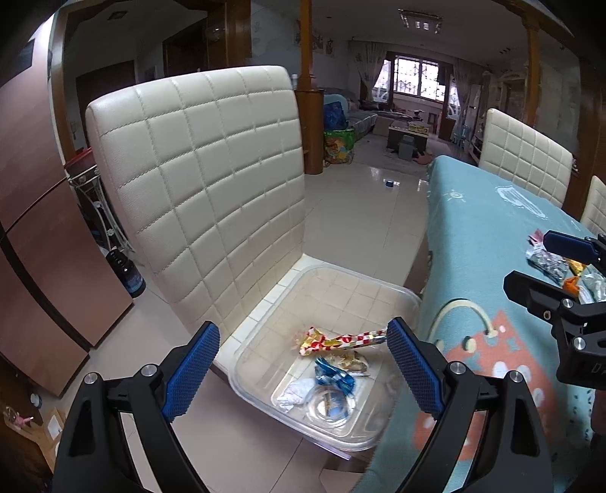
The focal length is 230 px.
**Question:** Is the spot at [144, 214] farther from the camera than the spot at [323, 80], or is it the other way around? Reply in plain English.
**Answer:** Probably the spot at [323, 80].

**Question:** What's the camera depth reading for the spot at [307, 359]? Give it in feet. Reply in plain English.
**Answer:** Maybe 1.4ft.

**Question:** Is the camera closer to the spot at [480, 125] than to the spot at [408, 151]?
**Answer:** No

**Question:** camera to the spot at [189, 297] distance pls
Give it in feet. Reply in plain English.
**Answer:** It's roughly 1.1ft from the lens.

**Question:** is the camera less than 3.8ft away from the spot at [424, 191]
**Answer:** No

